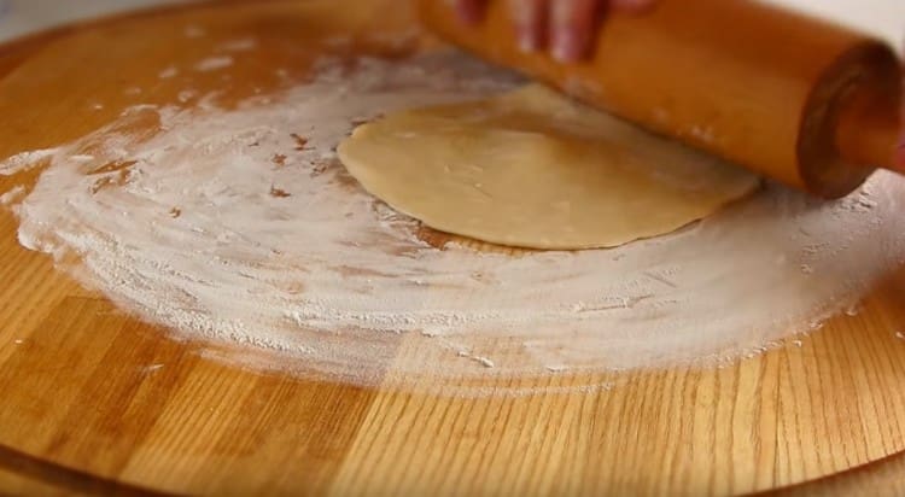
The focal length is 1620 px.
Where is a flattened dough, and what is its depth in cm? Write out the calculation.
Position in the image: (538, 171)
Endpoints: (339, 153), (752, 189)
Span in the image = sqrt((752 - 339)^2 + (189 - 153)^2) = 415 px
Actual span: about 18.0 cm
Depth = focal length * actual span / span in the image = 1620 * 18.0 / 415 = 70.3 cm
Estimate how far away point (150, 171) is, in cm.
70.3
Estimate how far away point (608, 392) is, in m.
0.580
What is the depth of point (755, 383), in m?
0.584
